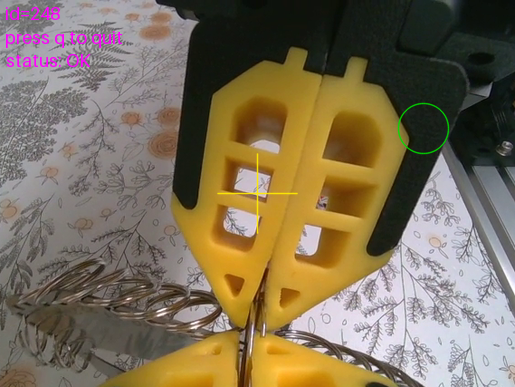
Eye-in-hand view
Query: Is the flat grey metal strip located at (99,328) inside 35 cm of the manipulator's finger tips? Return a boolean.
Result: True
